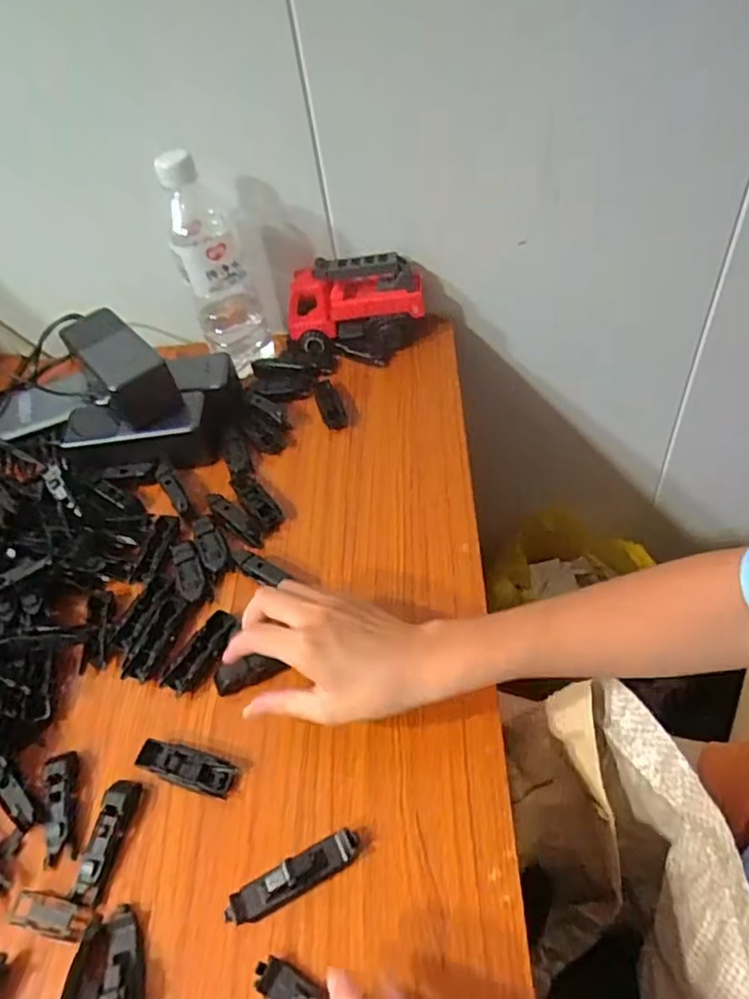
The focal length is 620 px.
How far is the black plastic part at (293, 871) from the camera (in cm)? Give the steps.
Edges: (225, 919), (361, 837)
Actual span ≈ 8.9 cm
Span in the image = √((361 - 225)² + (919 - 837)²) = 159 px
Distance = focal length · actual span / span in the image = 620 · 8.9 / 159 = 34.7 cm
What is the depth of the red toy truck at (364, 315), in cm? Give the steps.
Edges: (288, 309), (425, 309)
Actual span ≈ 14.0 cm
Span in the image = 425 - 288 = 137 px
Distance = focal length · actual span / span in the image = 620 · 14.0 / 137 = 63.4 cm
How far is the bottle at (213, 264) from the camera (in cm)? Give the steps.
Edges: (162, 152), (248, 374)
Actual span ≈ 22.8 cm
Span in the image = √((248 - 162)² + (374 - 152)²) = 238 px
Distance = focal length · actual span / span in the image = 620 · 22.8 / 238 = 59.4 cm
